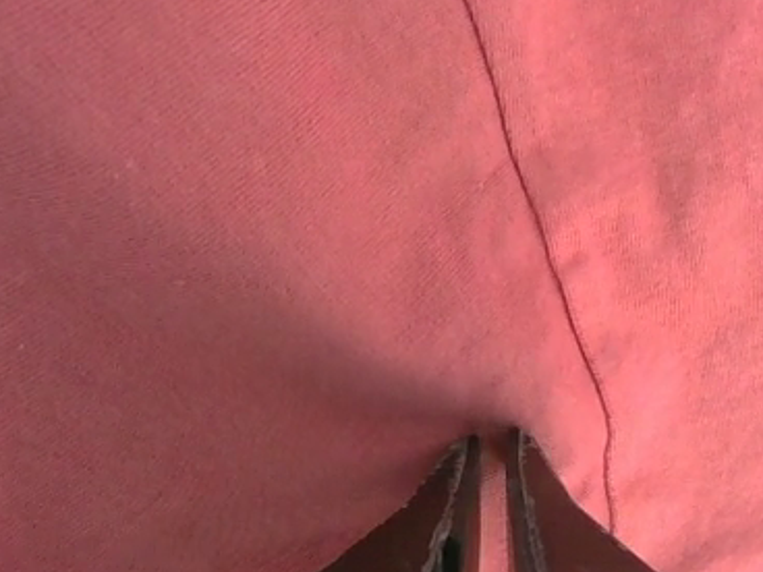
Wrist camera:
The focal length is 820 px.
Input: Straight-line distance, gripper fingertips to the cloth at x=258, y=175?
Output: Around 63 mm.
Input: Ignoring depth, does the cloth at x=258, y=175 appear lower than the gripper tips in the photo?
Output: No.
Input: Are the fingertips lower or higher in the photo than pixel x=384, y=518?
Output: Higher.
